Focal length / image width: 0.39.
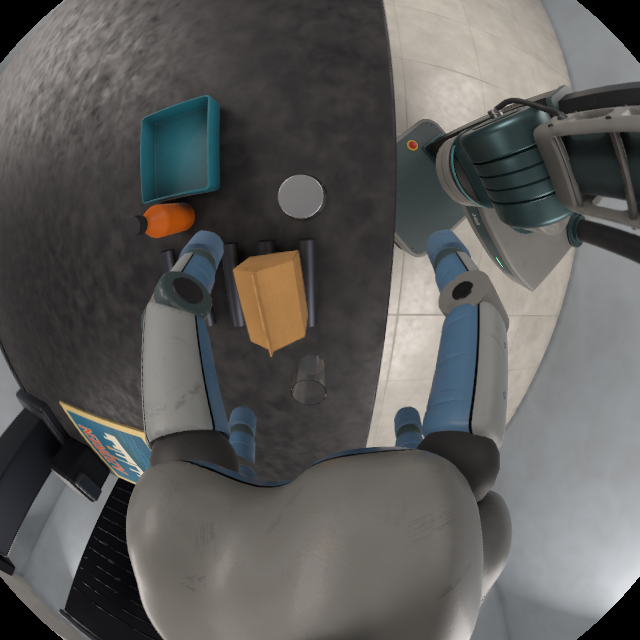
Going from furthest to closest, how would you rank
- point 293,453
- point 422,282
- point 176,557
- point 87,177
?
point 422,282 → point 293,453 → point 87,177 → point 176,557

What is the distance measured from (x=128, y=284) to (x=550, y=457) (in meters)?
2.803

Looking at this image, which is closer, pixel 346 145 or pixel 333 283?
pixel 346 145

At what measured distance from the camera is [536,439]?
143.0 centimetres

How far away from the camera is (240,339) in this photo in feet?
1.696

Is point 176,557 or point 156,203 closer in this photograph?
point 176,557

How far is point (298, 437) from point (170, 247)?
595mm

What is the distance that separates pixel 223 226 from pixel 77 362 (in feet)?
2.648

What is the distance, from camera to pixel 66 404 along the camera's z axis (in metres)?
0.718

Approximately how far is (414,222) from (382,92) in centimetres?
68.7

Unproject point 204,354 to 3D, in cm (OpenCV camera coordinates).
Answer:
(-3.2, 1.0, 6.3)

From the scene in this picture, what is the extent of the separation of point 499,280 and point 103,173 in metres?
1.874

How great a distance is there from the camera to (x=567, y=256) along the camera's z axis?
113.6 centimetres

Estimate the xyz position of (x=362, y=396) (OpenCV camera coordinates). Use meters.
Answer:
(0.105, 0.188, 0.583)

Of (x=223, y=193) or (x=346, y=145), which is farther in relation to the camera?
(x=223, y=193)

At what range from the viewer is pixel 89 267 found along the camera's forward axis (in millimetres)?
438

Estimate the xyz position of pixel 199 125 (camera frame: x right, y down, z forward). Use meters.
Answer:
(-0.222, -0.358, 0.317)

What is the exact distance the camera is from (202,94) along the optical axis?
28.9cm

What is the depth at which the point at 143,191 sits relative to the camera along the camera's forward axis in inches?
13.02

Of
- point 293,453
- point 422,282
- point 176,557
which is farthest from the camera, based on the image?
point 422,282

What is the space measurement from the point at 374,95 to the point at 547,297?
1.900 metres

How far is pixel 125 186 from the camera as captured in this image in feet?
1.181

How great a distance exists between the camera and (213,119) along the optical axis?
294 mm
